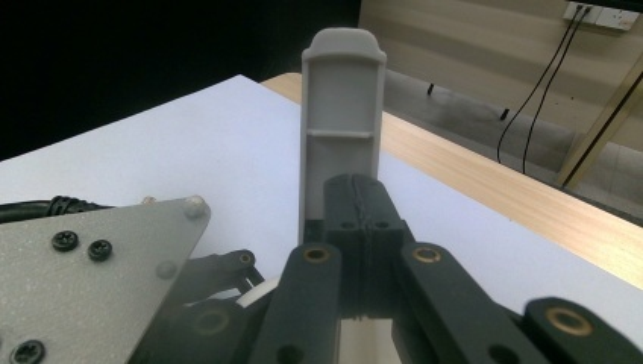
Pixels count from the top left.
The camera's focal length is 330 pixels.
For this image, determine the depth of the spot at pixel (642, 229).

Maybe 30.7 centimetres.

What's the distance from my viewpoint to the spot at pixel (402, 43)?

That's 140.4 centimetres.

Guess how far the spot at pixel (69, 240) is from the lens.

About 7.0 centimetres from the camera.

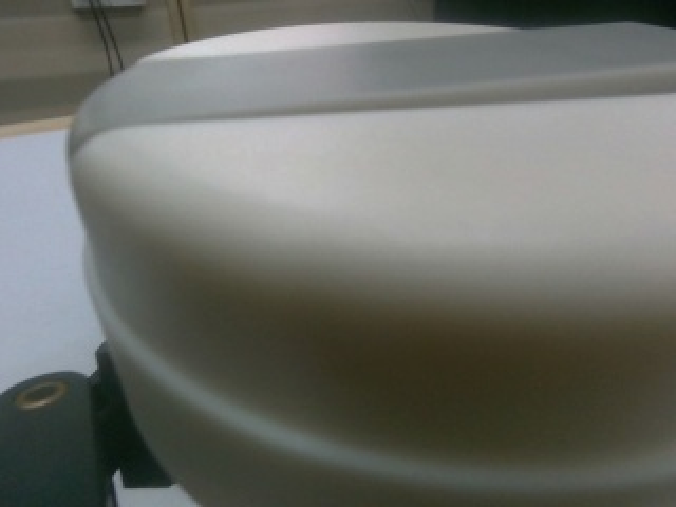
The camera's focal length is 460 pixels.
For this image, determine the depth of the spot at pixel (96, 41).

Maybe 121.9 centimetres.

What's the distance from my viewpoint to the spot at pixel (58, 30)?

That's 116.4 centimetres.

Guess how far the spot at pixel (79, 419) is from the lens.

About 6.3 centimetres from the camera.

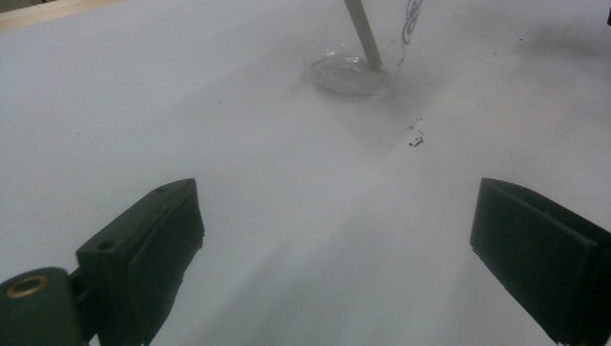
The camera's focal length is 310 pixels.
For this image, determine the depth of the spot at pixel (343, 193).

Maybe 16.2 centimetres.

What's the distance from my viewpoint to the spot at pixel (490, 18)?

That's 31.8 centimetres.

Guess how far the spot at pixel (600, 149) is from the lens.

About 19.5 centimetres from the camera.

